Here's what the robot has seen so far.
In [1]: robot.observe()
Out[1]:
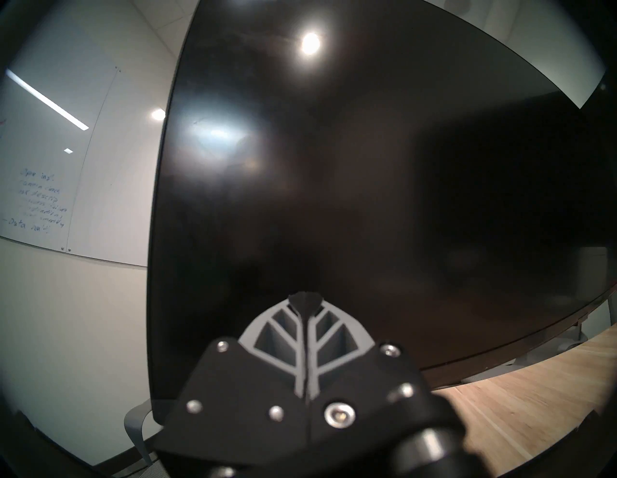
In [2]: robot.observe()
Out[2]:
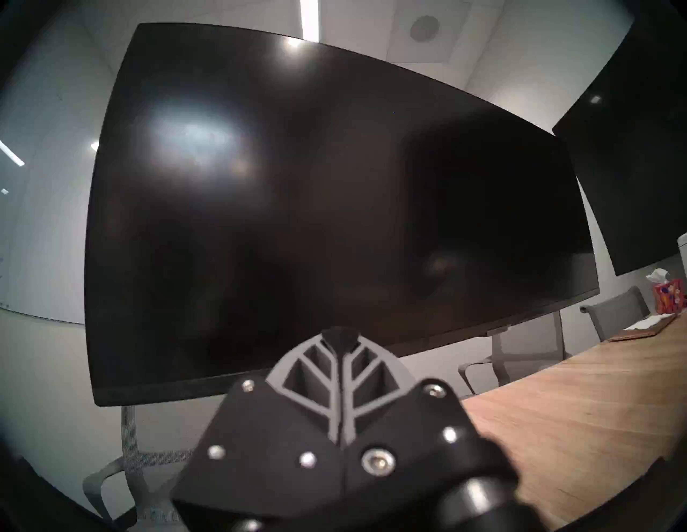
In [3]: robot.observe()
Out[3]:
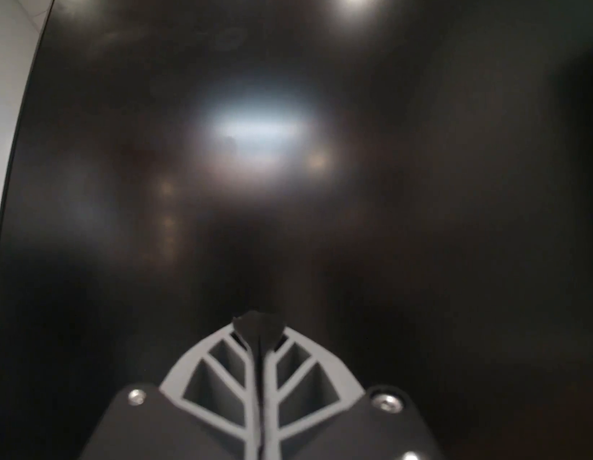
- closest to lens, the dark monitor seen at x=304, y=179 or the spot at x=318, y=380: The spot at x=318, y=380.
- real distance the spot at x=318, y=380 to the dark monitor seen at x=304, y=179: 0.08 m.
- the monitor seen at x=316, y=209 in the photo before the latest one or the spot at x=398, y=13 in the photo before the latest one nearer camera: The monitor seen at x=316, y=209 in the photo before the latest one.
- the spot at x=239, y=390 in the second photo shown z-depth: 0.07 m.
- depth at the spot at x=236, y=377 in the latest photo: 0.10 m.
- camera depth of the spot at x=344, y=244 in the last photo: 0.14 m.
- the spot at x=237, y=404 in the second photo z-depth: 0.07 m.
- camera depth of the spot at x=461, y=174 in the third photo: 0.15 m.
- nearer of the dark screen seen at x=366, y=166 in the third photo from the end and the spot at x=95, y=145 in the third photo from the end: The dark screen seen at x=366, y=166 in the third photo from the end.
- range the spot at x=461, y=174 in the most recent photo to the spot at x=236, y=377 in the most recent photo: 0.13 m.
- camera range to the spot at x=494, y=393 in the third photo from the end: 0.44 m.
